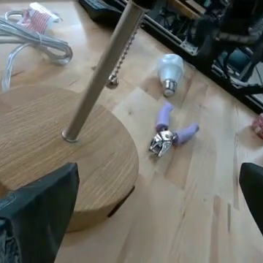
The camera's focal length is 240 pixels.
Determine whether the thin stem located at (103, 73) is positioned to the right of the gripper in the frame. Yes or no? no
Advance the TCP 0.039 m along its approach direction: would it remain short of the thin stem located at (103, 73)? Yes or no? yes
